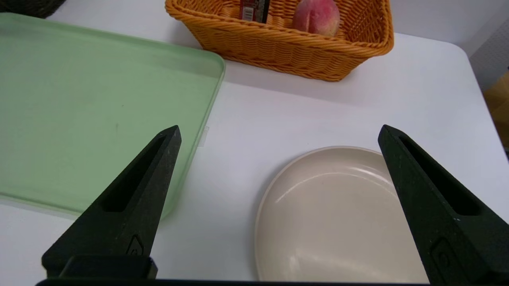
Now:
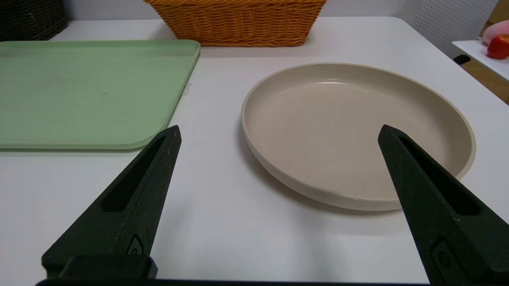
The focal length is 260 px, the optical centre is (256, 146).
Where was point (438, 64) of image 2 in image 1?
[482, 147]
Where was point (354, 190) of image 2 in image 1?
out of view
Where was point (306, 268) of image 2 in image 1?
out of view
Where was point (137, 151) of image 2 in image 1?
hidden
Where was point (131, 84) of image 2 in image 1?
[144, 118]
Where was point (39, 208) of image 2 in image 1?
out of view
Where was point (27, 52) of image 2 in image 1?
[30, 34]
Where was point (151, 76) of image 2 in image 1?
[167, 107]
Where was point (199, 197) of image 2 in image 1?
out of view
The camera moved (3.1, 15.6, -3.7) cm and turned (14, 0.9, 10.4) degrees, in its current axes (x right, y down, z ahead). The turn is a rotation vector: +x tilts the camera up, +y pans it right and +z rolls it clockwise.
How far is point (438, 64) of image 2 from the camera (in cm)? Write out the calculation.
In image 1: (482, 147)
Lens distortion: small
Without the rotation = (482, 147) rotated by (-14, -0.9, -10.4) degrees = (480, 170)
Parallax in y = 170 - 64 = 106 px
Pixels from centre = 170 - 146 = 24 px
Depth = (focal length * move down - pixels from centre * move ahead) / parallax = (260 * 15.6 - 24 * (-3.7)) / 106 = (4056 - (-88.8)) / 106 = 4144.8 / 106 = 39.1 cm
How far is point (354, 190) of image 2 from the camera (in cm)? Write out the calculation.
In image 1: out of view, so can't triangulate
Depth ≈ 21.1 cm
